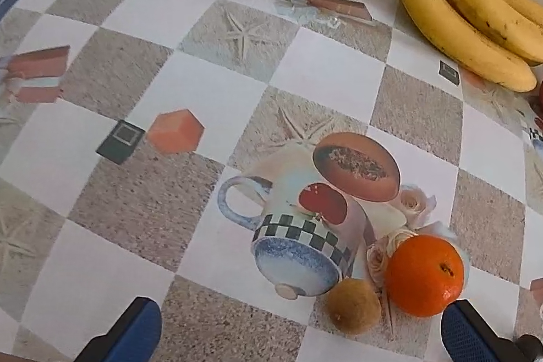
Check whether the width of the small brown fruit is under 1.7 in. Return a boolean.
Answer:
True
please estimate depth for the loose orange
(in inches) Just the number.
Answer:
6
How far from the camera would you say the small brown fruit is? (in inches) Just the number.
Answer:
5
